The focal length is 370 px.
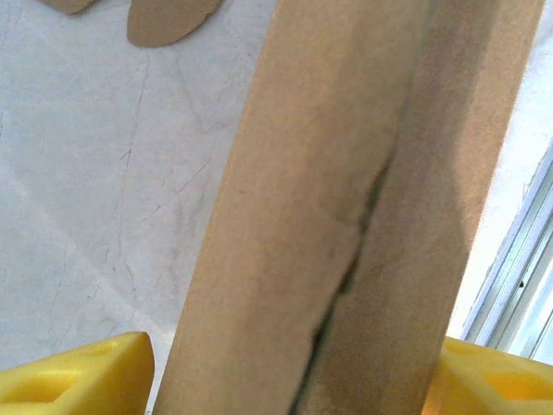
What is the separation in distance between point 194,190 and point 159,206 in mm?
24

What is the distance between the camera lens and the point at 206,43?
231 millimetres

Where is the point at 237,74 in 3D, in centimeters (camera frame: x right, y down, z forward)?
(-2.5, -8.5, 23.3)

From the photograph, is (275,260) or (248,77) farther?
(248,77)

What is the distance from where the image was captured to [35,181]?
0.23m

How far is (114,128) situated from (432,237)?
0.21 metres

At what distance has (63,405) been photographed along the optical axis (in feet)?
0.19

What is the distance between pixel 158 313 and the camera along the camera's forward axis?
236 mm

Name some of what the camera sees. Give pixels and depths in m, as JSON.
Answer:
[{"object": "box wall", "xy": [335, 176], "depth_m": 0.068}]

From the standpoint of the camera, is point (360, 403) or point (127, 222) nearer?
point (360, 403)

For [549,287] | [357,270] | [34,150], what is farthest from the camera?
[549,287]

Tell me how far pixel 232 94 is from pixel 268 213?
17.9cm

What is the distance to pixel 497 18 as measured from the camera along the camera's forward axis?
0.07 metres

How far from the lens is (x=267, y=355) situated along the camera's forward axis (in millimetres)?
69

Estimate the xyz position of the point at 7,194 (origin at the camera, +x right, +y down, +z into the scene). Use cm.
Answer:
(-17.0, -0.8, 22.7)

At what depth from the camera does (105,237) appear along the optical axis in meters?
0.23

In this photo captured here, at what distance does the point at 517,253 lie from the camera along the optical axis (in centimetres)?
25.0

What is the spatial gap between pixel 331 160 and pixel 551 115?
0.843 ft
